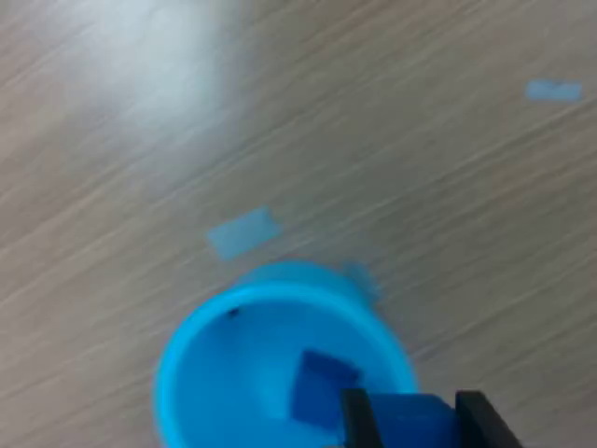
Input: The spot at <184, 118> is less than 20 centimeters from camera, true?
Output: no
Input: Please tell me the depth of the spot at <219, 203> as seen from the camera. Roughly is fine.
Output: Close to 28 centimeters.
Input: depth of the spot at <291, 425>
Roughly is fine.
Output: Estimated at 28 centimeters.
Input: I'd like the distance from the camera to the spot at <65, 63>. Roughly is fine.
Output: The spot at <65, 63> sits about 27 centimeters away.
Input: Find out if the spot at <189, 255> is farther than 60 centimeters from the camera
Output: no
